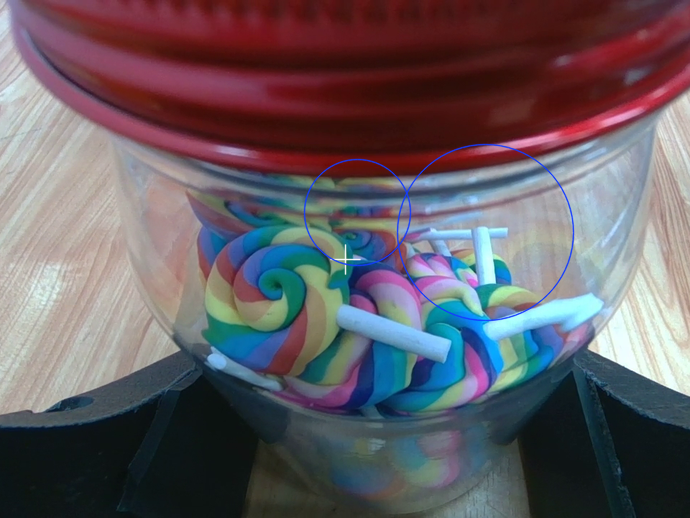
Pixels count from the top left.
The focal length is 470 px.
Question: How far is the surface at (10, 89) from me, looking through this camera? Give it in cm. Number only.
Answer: 24.8

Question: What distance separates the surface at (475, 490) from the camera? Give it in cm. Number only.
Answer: 12.2

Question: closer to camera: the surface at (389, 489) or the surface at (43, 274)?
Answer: surface at (389, 489)

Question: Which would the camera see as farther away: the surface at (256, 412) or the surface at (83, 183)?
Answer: surface at (83, 183)

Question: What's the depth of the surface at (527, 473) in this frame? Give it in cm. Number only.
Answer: 11.9

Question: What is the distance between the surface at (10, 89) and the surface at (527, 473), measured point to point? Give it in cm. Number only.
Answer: 28.7

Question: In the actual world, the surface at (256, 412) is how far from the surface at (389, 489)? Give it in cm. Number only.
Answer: 3.6

